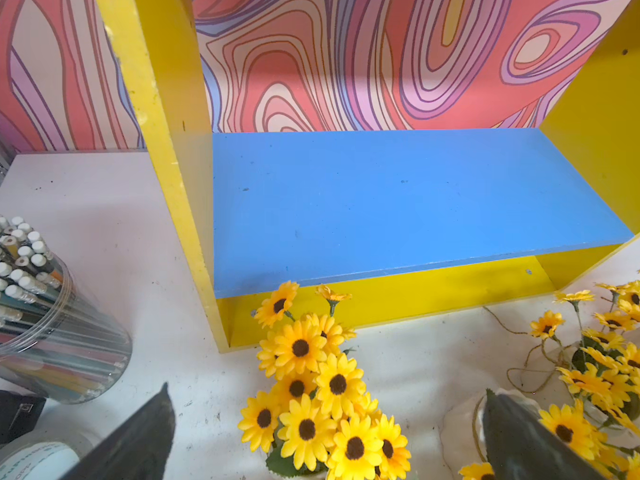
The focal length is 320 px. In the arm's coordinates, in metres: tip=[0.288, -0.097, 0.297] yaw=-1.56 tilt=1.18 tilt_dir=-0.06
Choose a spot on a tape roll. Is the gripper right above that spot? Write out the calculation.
Tape roll: pixel (40, 455)
Where the gripper would land: (283, 476)
Offset right in the image ≈ -0.215 m
Offset up in the image ≈ 0.017 m
Image right, in the arm's axes = (cos(yaw), sin(yaw)) = (cos(-1.56), sin(-1.56)) = (0.011, -1.000)
Image up, in the arm's axes = (-sin(yaw), cos(yaw)) = (1.000, 0.011)
Move = offset right · image right + offset up · image up = -0.215 · (0.011, -1.000) + 0.017 · (1.000, 0.011) = (0.015, 0.215) m
Target = tip + move = (0.288, -0.097) + (0.015, 0.215) = (0.303, 0.118) m
Distance to move = √(0.015² + 0.215²) = 0.216 m
Lined up (within 0.02 m)? 0.216 ≥ 0.02, so no
